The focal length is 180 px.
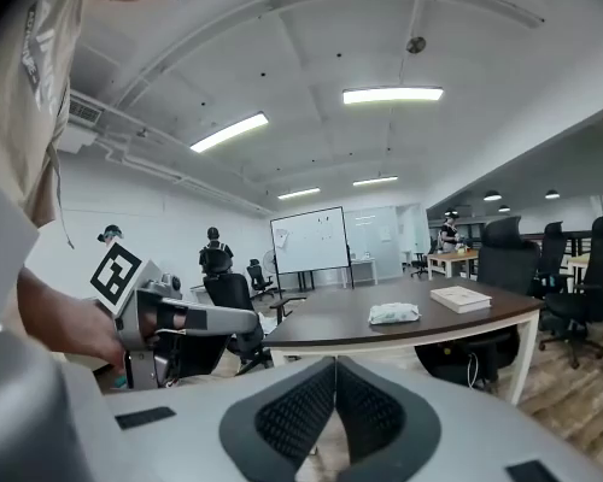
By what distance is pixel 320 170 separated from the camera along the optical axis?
16.936 ft

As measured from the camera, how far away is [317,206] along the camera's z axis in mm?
5909

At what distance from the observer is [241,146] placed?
12.820 ft

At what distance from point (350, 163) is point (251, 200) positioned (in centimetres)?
305.6

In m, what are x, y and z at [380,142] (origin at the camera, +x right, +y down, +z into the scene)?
(1.858, -2.528, 4.081)

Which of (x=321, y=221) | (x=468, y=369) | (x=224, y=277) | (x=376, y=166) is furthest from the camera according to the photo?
(x=376, y=166)

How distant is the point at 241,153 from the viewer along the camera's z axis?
4.192m

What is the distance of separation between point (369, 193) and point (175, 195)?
5076 millimetres

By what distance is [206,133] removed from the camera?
3193mm

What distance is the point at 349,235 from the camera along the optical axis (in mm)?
5529

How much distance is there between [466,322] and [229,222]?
16.841ft

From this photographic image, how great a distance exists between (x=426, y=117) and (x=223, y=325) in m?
4.588

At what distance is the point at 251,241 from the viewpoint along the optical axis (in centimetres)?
565.1

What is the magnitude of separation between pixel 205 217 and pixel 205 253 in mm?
3190

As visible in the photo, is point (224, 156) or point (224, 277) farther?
point (224, 156)

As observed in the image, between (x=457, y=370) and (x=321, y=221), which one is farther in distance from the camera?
(x=321, y=221)

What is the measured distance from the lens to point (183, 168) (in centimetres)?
345.8

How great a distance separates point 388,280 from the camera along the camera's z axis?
4.759 metres

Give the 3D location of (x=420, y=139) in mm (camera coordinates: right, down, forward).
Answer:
(2755, -2629, 3658)

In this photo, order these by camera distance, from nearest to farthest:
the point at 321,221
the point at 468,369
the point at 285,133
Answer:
1. the point at 468,369
2. the point at 321,221
3. the point at 285,133

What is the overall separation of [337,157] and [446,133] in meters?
2.794

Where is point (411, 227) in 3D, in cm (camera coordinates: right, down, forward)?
(351.1, -53.8, 521.1)

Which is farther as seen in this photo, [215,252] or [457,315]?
[215,252]
